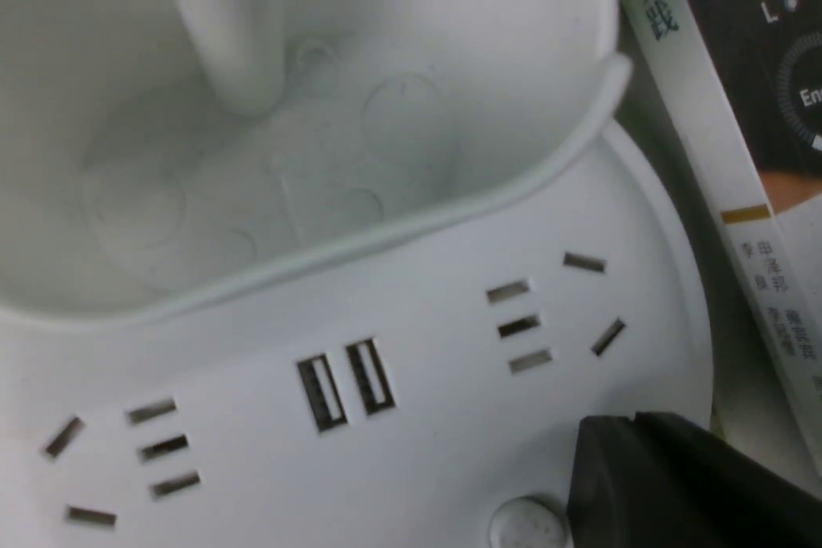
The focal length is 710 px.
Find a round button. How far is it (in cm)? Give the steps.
Location: (527, 536)
Opposite edges: (489, 531), (566, 531)
Apparent size = 566 - 489 = 77 px
Actual size ~ 1.3 cm
Distance from the camera = focal length * actual size / apparent size = 710 * 1.3 / 77 = 12.0 cm
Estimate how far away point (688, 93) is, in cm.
11.9
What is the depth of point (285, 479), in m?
0.12
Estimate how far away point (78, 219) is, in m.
0.11
